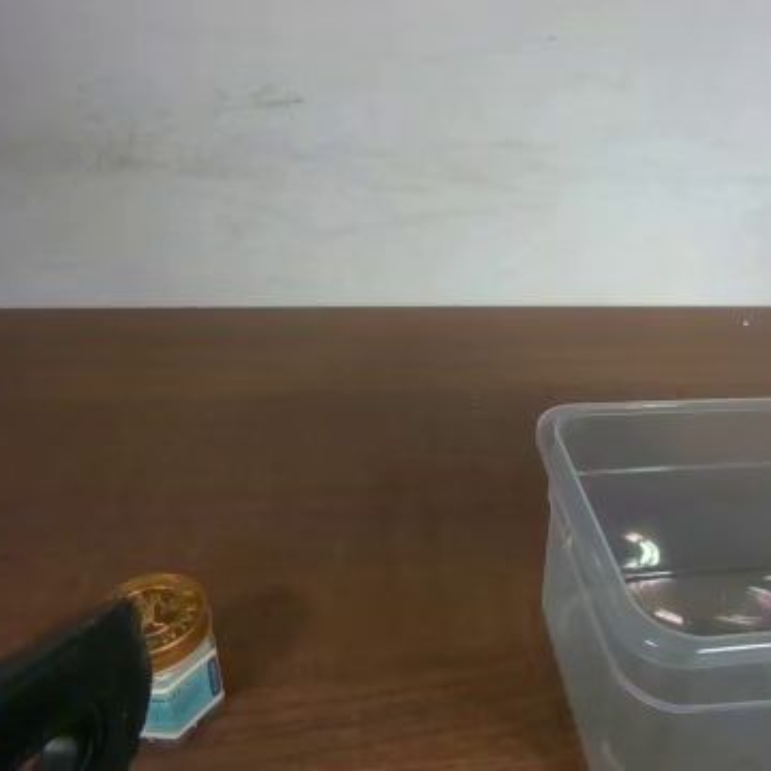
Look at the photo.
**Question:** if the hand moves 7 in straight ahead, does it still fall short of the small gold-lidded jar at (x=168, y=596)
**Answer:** no

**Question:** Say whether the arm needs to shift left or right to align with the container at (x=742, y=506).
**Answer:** Right.

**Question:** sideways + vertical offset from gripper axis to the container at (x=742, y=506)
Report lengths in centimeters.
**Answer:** The in-plane displacement from the gripper axis to the container at (x=742, y=506) amounts to 12 cm right and 13 cm down.

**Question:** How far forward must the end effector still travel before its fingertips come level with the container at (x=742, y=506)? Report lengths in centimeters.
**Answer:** 20 cm along the approach axis.

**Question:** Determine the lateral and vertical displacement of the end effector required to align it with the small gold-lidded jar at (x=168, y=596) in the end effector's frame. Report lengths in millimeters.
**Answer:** The gripper should go 116 mm left and 105 mm down.

